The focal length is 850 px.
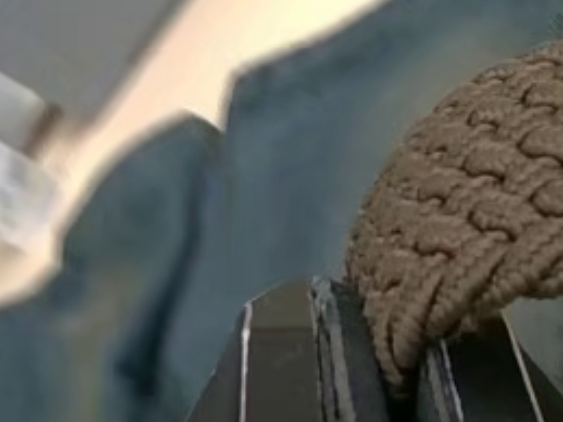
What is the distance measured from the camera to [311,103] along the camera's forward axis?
15.15 inches

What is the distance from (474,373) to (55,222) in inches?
25.61

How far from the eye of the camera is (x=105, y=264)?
0.48 m

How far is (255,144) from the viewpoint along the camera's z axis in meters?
0.41

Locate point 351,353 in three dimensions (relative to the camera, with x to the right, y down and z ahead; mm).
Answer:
(6, 12, 70)

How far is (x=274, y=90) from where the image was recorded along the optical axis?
1.372 feet

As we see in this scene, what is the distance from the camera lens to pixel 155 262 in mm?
419

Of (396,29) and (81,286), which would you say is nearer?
(396,29)

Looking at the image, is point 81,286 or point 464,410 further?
point 81,286

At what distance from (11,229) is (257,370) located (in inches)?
26.14

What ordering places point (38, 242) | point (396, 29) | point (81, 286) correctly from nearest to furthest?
point (396, 29), point (81, 286), point (38, 242)

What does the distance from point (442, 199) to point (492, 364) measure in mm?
15

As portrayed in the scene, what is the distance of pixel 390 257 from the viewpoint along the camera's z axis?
0.249 feet

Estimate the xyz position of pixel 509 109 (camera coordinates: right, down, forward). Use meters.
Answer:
(0.020, -0.009, 0.075)

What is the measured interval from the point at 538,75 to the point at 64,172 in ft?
2.20

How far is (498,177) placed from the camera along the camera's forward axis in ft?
0.23

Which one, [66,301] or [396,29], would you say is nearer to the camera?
[396,29]

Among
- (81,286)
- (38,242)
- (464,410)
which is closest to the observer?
(464,410)

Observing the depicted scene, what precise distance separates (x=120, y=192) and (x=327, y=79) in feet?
0.52

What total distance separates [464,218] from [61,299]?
46.0 cm

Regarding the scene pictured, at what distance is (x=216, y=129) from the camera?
454mm

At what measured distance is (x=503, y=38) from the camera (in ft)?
0.96

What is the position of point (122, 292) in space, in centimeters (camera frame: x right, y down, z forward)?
(-8.3, 4.2, 44.4)
